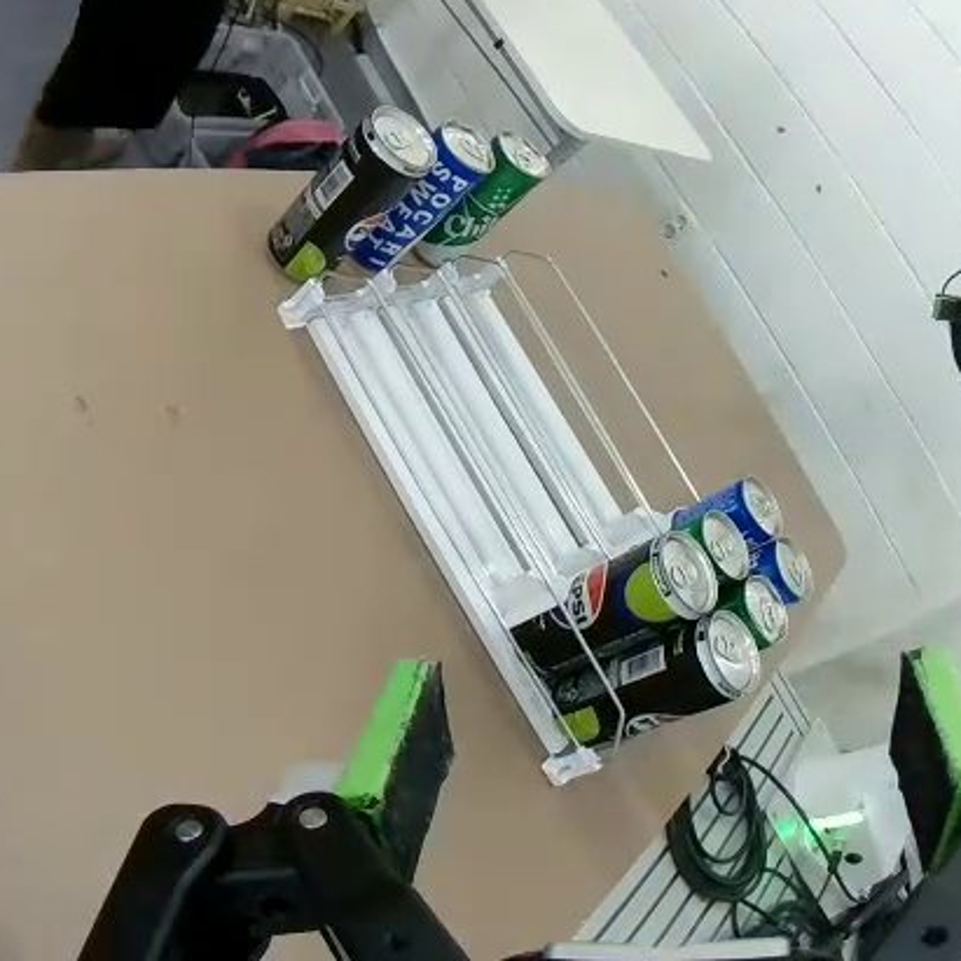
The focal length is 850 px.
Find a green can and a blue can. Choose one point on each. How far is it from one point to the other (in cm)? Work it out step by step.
Green can: pixel (524, 167), depth ≈ 64.8 cm
Blue can: pixel (377, 242), depth ≈ 61.5 cm
Offset across the image ≈ 12.7 cm
Depth offset = 64.8 - 61.5 = 3.3 cm
Straight-line distance = sqrt(offset across the image^2 + depth offset^2) = sqrt(12.7^2 + 3.3^2) = 13.1 cm
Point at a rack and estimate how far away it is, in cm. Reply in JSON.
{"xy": [503, 492], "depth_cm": 63.5}
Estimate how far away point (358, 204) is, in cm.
54.5
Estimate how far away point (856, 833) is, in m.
0.89
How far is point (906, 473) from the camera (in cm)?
190.3
